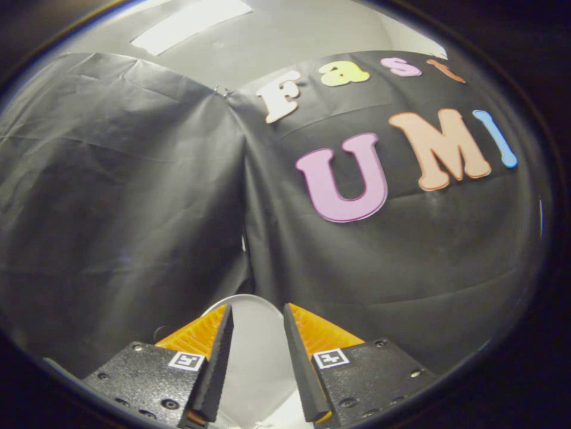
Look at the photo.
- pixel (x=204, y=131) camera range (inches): 28
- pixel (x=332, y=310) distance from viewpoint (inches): 21
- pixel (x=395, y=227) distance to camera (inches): 20
